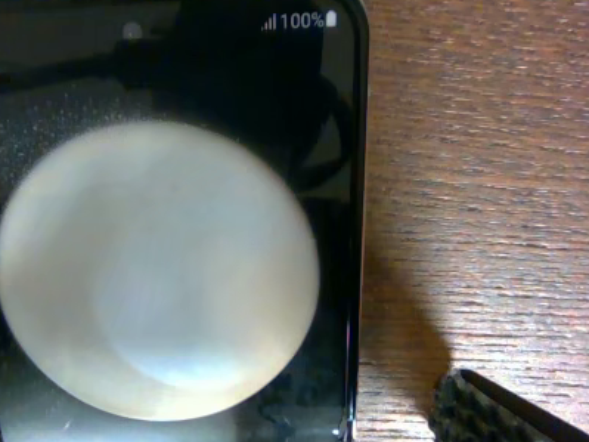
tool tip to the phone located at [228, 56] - 6.3 cm
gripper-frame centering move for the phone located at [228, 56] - right: 0.2 cm, up: 6.2 cm
